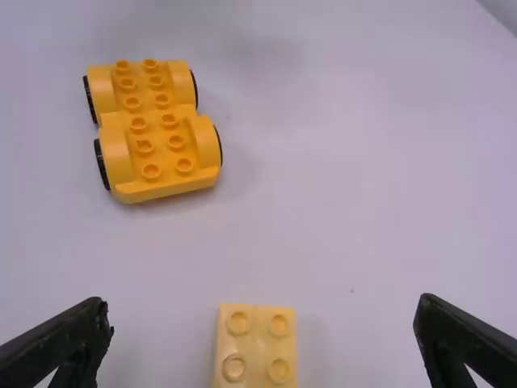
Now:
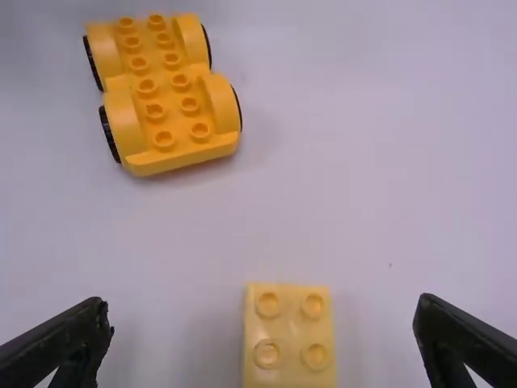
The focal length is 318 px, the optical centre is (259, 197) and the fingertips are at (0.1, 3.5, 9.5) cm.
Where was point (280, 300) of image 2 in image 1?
[249, 319]
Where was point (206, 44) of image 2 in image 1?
[194, 87]
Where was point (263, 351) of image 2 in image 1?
[231, 365]
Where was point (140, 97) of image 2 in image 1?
[131, 132]
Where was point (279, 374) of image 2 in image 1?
[245, 386]
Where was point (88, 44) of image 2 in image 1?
[87, 83]
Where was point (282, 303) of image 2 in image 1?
[250, 322]
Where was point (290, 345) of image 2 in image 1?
[256, 360]
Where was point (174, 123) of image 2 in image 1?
[161, 157]
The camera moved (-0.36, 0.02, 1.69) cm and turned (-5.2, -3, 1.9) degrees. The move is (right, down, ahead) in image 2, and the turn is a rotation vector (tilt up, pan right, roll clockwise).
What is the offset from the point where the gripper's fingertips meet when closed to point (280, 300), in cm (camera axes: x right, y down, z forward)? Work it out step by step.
Same point in image 1: (249, 319)
Lens distortion: small
Corrected for the turn = (249, 319) rotated by (5.2, 3, -1.9) degrees = (269, 287)
Parallax in y = 287 − 300 = -13 px
Pixels from centre = 287 − 197 = 90 px
Depth = (focal length × move down − pixels from centre × move ahead) ÷ parallax = (318 × 0.02 − 90 × 1.69) ÷ (-13) = (6.36 − 152.1) ÷ (-13) = -145.74 ÷ (-13) = 11.2 cm
Right of the camera = (x − centre x) × depth ÷ focal length = (280 − 259) × 11.2 ÷ 318 = 0.7 cm
Down from the camera = (y − centre y) × depth ÷ focal length = (300 − 197) × 11.2 ÷ 318 = 3.6 cm
Offset = (right, down, depth) − fingertips = (0.7, 3.6, 11.2) − (0.1, 3.5, 9.5) = (0.6, 0.1, 1.7) cm
Is that point where the fingertips would close? maybe
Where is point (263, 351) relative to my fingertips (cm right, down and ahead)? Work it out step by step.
Same point in image 1: (231, 365)
Lens distortion: small
Corrected for the turn = (231, 365) rotated by (5.2, 3, -1.9) degrees = (253, 330)
Parallax in y = 330 − 351 = -21 px
Pixels from centre = 330 − 197 = 133 px
Depth = (focal length × move down − pixels from centre × move ahead) ÷ parallax = (318 × 0.02 − 133 × 1.69) ÷ (-21) = (6.36 − 224.77) ÷ (-21) = -218.41 ÷ (-21) = 10.4 cm
Right of the camera = (x − centre x) × depth ÷ focal length = (263 − 259) × 10.4 ÷ 318 = 0.1 cm
Down from the camera = (y − centre y) × depth ÷ focal length = (351 − 197) × 10.4 ÷ 318 = 5.0 cm
Offset = (right, down, depth) − fingertips = (0.1, 5.0, 10.4) − (0.1, 3.5, 9.5) = (0.0, 1.5, 0.9) cm
Is that point where the fingertips would close? no
